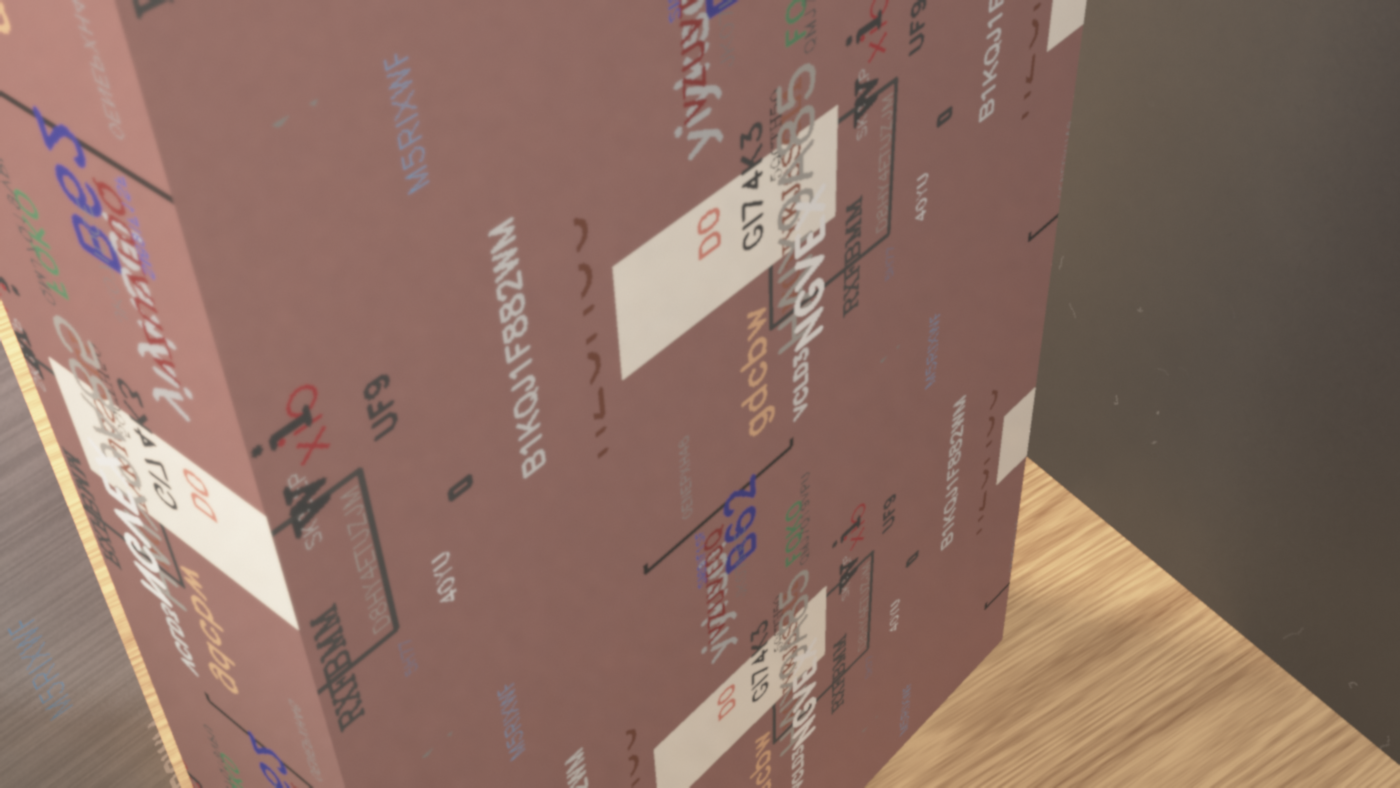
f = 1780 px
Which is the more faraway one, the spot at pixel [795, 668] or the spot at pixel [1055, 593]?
Farther: the spot at pixel [1055, 593]

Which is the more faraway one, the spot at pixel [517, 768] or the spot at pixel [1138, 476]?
Farther: the spot at pixel [1138, 476]

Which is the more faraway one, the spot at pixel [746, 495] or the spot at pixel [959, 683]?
Farther: the spot at pixel [959, 683]

